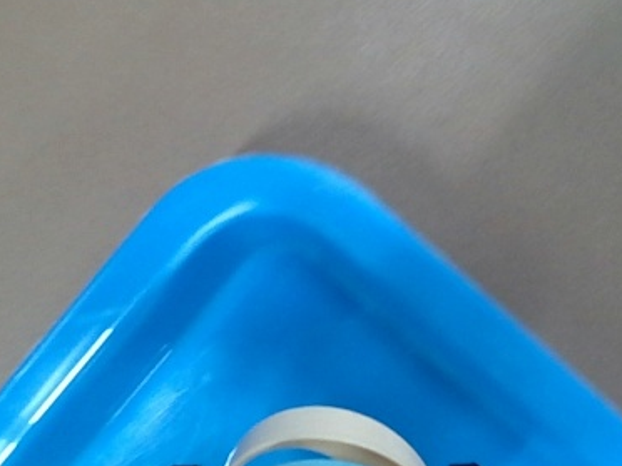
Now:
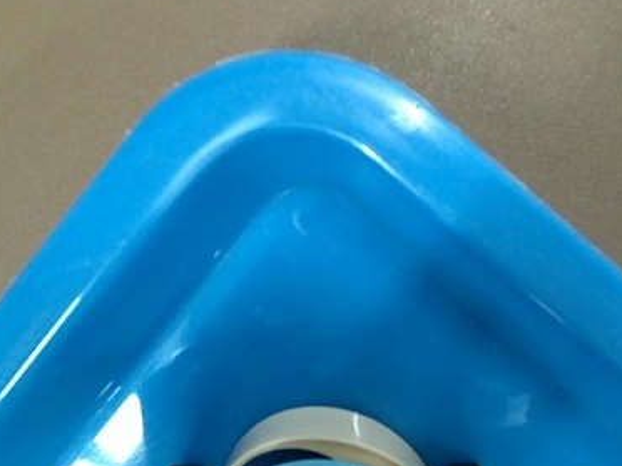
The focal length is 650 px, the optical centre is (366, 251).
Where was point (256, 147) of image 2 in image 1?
[242, 224]
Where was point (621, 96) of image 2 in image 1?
[528, 176]
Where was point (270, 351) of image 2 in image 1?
[249, 378]
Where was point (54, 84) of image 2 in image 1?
[72, 159]
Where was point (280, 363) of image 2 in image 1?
[257, 387]
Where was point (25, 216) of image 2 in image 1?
[46, 266]
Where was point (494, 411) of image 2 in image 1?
[428, 425]
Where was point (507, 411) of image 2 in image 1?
[439, 424]
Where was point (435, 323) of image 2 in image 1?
[382, 355]
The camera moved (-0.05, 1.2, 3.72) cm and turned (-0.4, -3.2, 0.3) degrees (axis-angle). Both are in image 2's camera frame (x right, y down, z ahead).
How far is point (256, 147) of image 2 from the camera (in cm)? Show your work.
Match in image 1: (242, 224)
Lens distortion: small
Corrected for the turn = (242, 224) rotated by (0.4, 3.2, -0.3) degrees = (279, 220)
Parallax in y = 220 − 147 = 73 px
Pixels from centre = 220 − 251 = -31 px
Depth = (focal length × move down − pixels from centre × move ahead) ÷ parallax = (650 × 1.2 − (-31) × 3.72) ÷ 73 = (780 − (-115.32)) ÷ 73 = 895.32 ÷ 73 = 12.3 cm
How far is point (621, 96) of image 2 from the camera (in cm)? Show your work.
Match in image 1: (528, 176)
Lens distortion: small
Corrected for the turn = (528, 176) rotated by (0.4, 3.2, -0.3) degrees = (567, 169)
Parallax in y = 169 − 96 = 73 px
Pixels from centre = 169 − 251 = -82 px
Depth = (focal length × move down − pixels from centre × move ahead) ÷ parallax = (650 × 1.2 − (-82) × 3.72) ÷ 73 = (780 − (-305.04)) ÷ 73 = 1085.04 ÷ 73 = 14.9 cm
